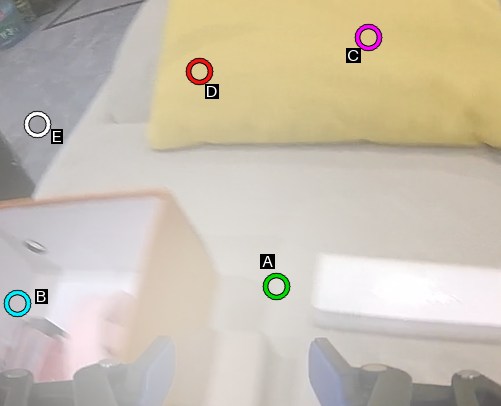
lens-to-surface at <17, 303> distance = 14.8 inches
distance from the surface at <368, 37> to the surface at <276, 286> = 9.7 inches
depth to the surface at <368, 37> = 14.8 inches
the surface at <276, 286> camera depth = 13.7 inches
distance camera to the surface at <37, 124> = 60.8 inches
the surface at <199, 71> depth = 17.0 inches
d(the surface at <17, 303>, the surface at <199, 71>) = 11.8 inches
